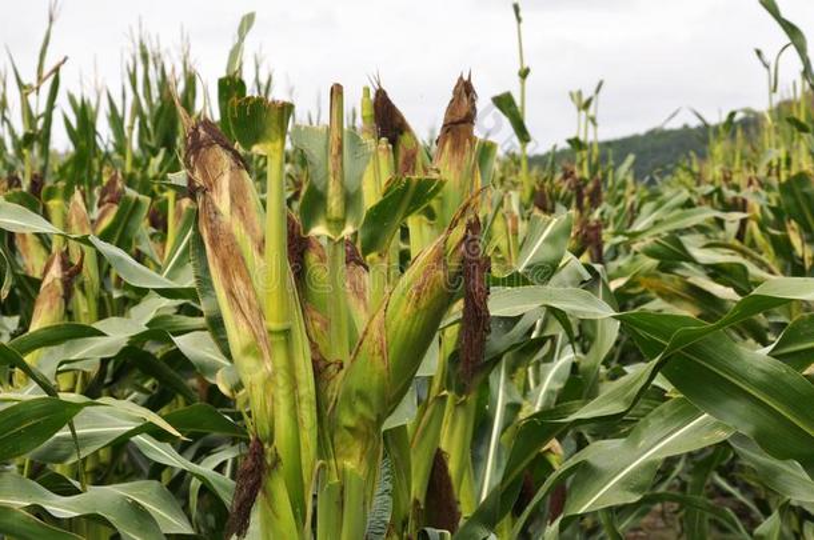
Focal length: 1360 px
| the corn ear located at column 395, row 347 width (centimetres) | 5.7 |
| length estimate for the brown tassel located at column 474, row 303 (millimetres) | 163 |
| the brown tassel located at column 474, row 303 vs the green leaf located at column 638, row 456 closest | brown tassel |
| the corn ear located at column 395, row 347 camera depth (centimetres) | 126.0 |
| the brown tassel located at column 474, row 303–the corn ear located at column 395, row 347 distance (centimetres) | 8.9 |
